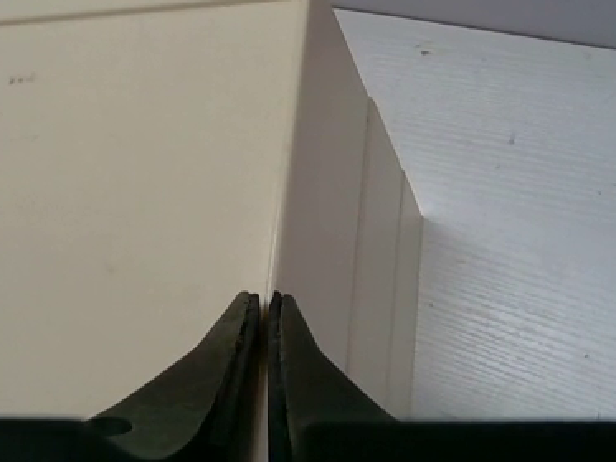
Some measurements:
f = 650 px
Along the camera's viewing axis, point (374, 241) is 25.1 centimeters out.
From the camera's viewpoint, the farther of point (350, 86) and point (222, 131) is point (350, 86).
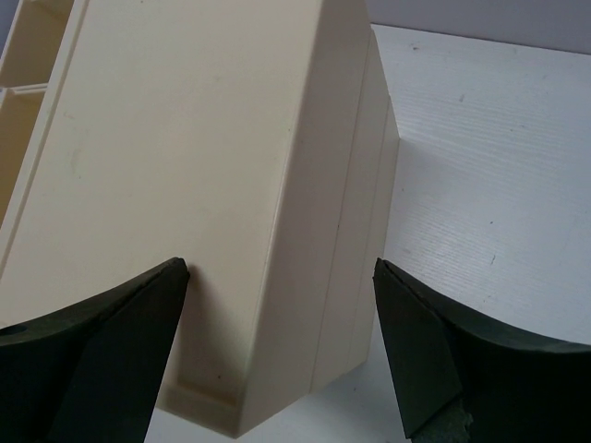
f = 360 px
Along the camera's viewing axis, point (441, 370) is 8.3 centimeters out.
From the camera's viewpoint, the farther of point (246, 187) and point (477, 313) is point (246, 187).
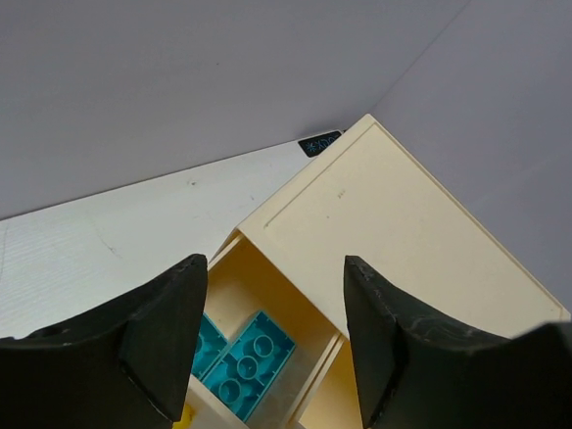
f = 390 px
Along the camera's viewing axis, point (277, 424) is 16.4 centimeters out.
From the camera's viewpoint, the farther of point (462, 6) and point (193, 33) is point (462, 6).
